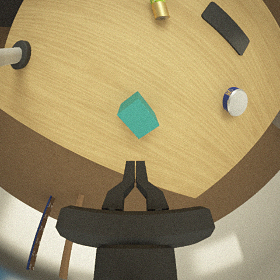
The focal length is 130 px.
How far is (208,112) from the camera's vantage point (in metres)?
0.330

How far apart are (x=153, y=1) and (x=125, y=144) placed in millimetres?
384

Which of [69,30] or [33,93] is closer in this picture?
[69,30]

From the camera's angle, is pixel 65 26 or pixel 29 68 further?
pixel 29 68

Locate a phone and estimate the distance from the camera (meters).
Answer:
[225,29], 0.188 meters

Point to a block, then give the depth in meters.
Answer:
(138, 115), 0.249 meters

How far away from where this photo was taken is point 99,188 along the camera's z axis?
1.736 metres

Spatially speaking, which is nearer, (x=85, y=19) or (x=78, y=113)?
(x=85, y=19)

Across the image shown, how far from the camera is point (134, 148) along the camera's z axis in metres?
0.390

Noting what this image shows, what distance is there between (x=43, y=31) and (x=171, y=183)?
2.239ft

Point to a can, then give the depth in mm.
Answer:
(234, 101), 274 mm

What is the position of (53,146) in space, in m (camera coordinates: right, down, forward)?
(-1.049, 0.082, 1.306)

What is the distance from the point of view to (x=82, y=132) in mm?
352

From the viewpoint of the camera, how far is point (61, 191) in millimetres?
1832

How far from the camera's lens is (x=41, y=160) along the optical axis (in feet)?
4.694

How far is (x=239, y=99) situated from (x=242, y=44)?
0.169m

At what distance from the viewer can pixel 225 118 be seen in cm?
34.2

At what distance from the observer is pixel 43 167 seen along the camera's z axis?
4.923 feet

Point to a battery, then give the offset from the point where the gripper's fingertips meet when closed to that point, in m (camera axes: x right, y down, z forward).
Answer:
(160, 9), offset (0.048, -0.296, 0.016)

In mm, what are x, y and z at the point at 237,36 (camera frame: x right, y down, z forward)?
(266, -282, 192)

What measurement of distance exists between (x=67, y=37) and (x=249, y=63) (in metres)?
0.510
